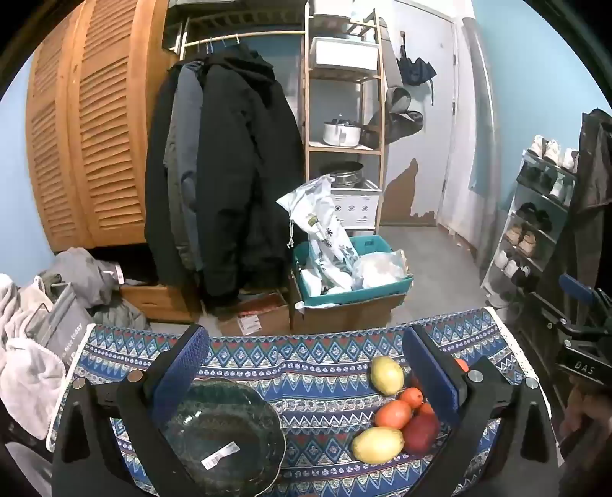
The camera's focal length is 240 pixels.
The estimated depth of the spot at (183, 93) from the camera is 473 mm.
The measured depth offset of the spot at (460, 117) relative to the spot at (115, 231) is 646 mm.
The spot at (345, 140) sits 791 mm from the camera.
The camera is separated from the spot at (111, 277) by 700 mm.
